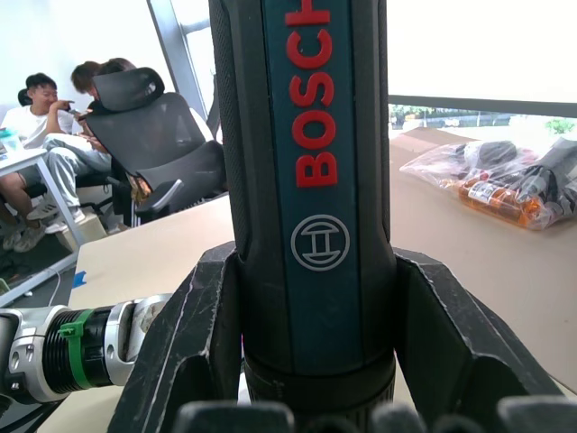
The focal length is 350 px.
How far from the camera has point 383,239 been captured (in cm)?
7.3

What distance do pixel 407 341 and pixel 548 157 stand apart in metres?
0.509

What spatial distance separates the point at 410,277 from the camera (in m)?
0.075

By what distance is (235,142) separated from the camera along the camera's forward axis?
2.68 inches

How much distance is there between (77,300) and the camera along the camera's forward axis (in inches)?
19.07

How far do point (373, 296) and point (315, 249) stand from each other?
17 millimetres

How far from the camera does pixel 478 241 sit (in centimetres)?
42.9

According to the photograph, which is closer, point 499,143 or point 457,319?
point 457,319

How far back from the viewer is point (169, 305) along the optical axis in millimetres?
66

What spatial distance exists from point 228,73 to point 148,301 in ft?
0.816

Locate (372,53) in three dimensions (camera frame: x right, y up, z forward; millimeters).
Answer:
(15, 28, 63)

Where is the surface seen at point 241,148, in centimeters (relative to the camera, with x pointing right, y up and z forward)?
(-0.9, 1.3, 6.8)

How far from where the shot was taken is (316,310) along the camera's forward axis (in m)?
0.073

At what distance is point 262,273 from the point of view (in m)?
0.073

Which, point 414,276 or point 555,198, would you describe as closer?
point 414,276

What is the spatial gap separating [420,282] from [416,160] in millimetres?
601

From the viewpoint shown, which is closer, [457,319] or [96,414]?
[457,319]

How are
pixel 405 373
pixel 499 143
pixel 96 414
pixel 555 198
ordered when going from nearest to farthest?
pixel 405 373 < pixel 96 414 < pixel 555 198 < pixel 499 143

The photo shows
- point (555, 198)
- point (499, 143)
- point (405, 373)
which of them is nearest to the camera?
point (405, 373)

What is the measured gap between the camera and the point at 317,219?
0.222 feet

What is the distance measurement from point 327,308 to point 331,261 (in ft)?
0.035

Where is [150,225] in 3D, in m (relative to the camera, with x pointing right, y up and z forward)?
(-0.260, -0.022, 0.662)

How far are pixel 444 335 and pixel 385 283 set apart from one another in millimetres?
17
